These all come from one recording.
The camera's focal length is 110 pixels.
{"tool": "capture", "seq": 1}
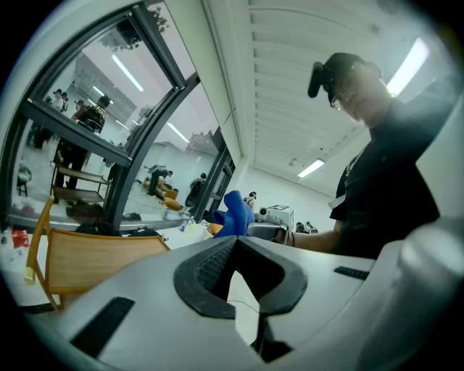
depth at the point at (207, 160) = 221 centimeters
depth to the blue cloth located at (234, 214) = 17 centimeters
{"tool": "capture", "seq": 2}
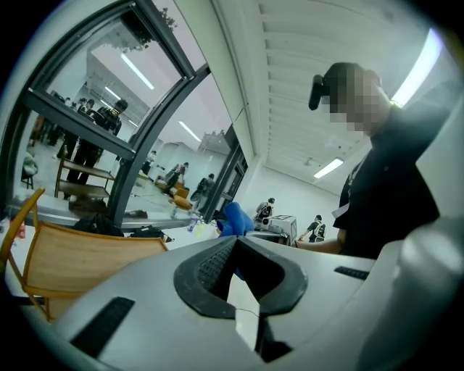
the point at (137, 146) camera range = 62 centimeters
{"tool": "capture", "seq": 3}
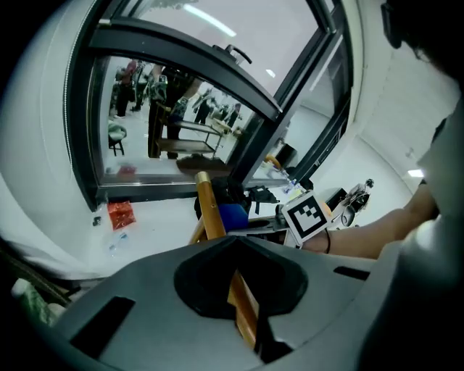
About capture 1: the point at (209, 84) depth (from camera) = 99 centimeters
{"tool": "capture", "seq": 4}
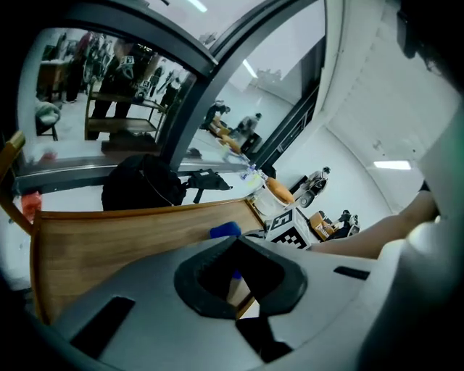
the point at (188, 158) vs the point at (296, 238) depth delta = 75 centimeters
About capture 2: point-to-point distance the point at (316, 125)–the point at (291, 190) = 244 centimeters
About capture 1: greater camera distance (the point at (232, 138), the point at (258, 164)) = The point at (258, 164)
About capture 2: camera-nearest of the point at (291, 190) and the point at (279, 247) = The point at (279, 247)
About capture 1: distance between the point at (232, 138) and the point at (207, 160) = 73 centimeters
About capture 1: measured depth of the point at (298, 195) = 386 centimeters
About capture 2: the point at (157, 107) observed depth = 65 centimeters
